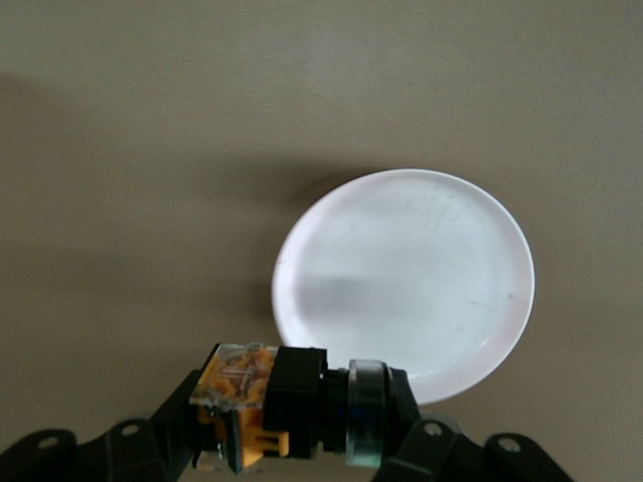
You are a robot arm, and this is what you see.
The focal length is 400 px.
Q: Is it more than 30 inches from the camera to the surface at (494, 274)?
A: Nope.
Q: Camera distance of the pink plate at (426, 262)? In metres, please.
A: I'd say 0.294 metres.
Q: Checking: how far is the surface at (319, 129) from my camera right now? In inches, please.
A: Depth: 10.6 inches.
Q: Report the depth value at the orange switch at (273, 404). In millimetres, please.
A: Its depth is about 121 millimetres.
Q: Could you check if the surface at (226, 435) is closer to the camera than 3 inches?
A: Nope.
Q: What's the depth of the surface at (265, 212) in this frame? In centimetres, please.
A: Maybe 29.0 centimetres.
